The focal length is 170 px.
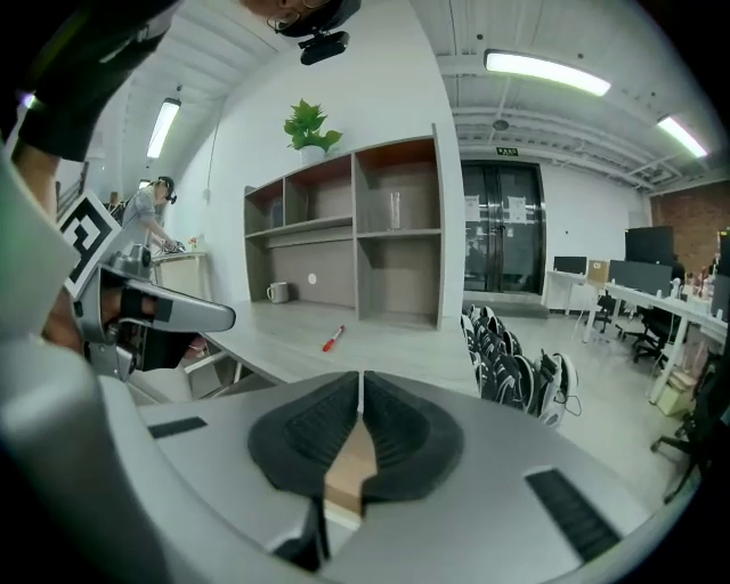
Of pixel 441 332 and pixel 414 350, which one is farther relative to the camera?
pixel 441 332

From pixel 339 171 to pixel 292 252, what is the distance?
1.397ft

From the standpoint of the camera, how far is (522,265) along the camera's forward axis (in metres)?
2.42

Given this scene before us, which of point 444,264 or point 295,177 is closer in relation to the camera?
point 444,264

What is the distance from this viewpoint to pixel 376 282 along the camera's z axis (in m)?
0.64

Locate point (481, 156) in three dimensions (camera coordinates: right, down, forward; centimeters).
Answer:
(202.5, -227.6, 220.2)

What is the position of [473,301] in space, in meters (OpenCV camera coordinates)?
(1.956, 0.248, 2.787)

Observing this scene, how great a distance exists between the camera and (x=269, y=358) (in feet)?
1.07

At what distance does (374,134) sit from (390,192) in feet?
0.86

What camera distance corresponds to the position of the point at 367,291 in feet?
1.98

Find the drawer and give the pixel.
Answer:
(346, 472)

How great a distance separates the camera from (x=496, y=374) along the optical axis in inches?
27.68

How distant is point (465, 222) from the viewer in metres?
2.73

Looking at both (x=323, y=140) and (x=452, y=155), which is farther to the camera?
(x=323, y=140)

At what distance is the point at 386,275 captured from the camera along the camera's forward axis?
0.62 metres

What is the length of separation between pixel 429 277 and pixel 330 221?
1.261ft

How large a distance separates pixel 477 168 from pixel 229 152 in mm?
3618

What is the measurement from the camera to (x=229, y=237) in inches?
40.75
